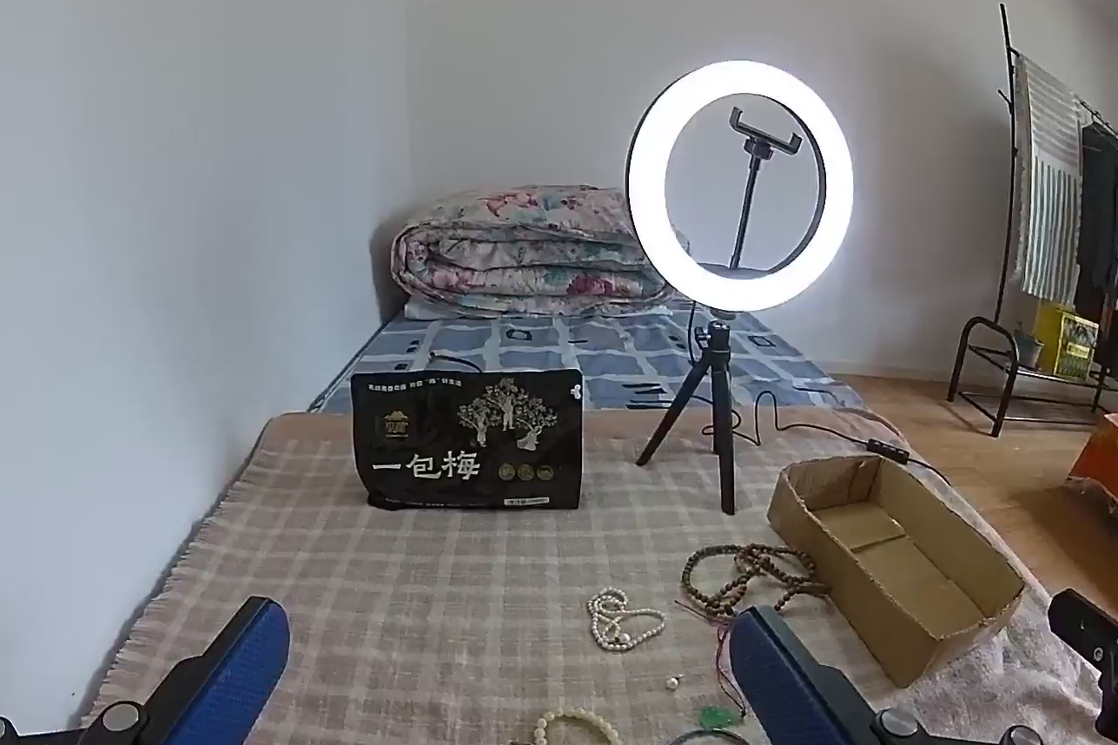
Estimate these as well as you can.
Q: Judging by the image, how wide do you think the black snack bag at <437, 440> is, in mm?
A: 142 mm.
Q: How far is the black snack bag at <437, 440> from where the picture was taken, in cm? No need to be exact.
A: 55 cm.
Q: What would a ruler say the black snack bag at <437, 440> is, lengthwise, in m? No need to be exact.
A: 0.23 m.
